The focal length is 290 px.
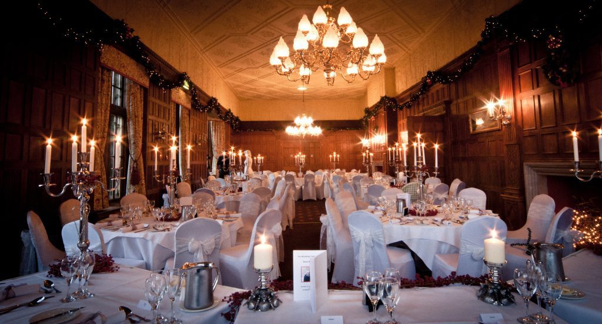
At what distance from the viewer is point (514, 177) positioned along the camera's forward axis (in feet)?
18.0

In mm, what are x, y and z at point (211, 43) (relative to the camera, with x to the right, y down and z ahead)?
(-2850, -3756, 9188)

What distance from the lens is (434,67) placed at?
28.0 ft

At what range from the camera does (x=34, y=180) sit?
3.83m

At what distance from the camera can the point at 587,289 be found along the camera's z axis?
148 centimetres

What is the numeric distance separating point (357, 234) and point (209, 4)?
6653 mm

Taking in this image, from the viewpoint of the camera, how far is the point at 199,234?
2629 mm

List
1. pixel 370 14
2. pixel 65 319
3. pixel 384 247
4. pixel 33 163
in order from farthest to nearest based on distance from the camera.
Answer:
pixel 370 14, pixel 33 163, pixel 384 247, pixel 65 319

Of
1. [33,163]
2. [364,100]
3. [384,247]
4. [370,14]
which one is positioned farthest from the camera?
[364,100]

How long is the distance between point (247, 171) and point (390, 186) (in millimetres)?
5491

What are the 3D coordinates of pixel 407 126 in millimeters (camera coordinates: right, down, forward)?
(3011, -1012, 8156)

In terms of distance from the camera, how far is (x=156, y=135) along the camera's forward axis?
7176 millimetres

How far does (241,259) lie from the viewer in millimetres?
3051

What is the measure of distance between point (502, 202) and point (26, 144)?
799 cm

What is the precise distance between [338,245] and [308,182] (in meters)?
7.87

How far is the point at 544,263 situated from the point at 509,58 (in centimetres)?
545

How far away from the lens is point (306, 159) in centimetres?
1691

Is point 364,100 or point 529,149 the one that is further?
point 364,100

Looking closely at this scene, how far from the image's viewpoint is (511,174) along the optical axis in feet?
18.3

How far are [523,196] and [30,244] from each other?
732 centimetres

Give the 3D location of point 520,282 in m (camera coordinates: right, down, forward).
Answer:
(0.93, 0.51, 1.23)

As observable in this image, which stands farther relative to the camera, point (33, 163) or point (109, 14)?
point (109, 14)

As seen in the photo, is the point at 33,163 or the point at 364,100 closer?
the point at 33,163
